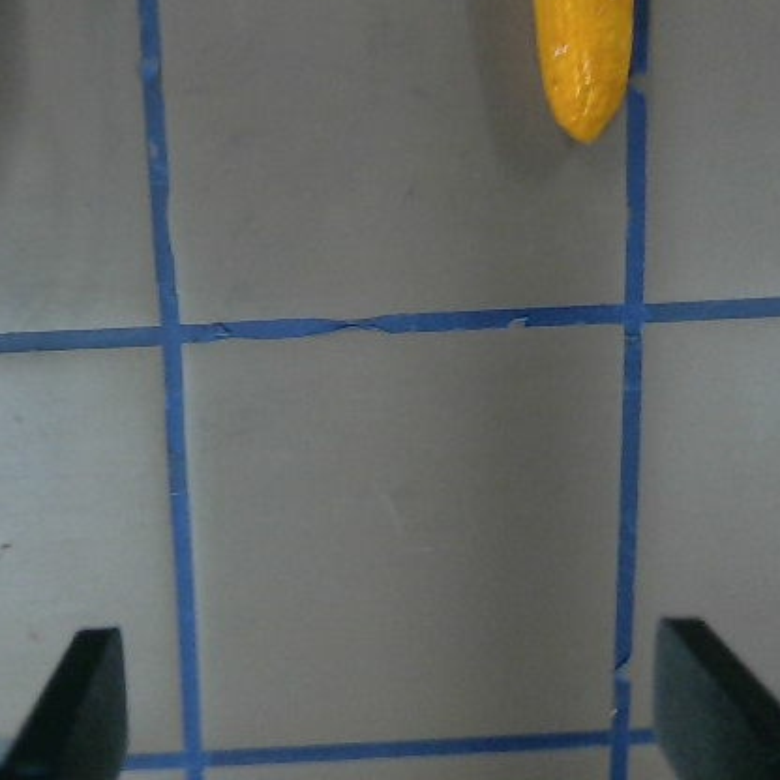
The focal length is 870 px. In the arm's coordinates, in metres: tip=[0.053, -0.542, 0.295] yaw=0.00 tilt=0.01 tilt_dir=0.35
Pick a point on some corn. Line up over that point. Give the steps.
Corn: pixel (584, 2)
Going straight down, the gripper lands at: (339, 392)
Error right in the picture ≈ 0.109 m
Error up in the picture ≈ 0.181 m
Picture right, in the arm's axes = (cos(yaw), sin(yaw)) = (cos(0.00), sin(0.00)) = (1.000, 0.000)
Picture up, in the arm's axes = (-sin(yaw), cos(yaw)) = (0.000, 1.000)
Move = error right × picture right + error up × picture up = 0.109 × (1.000, 0.000) + 0.181 × (0.000, 1.000) = (0.109, 0.181) m
Target = tip + move = (0.053, -0.542) + (0.109, 0.181) = (0.162, -0.361) m
Length of the move = √(0.109² + 0.181²) = 0.211 m
Lined up to begin with (within 0.02 m)? 0.211 ≥ 0.02, so no
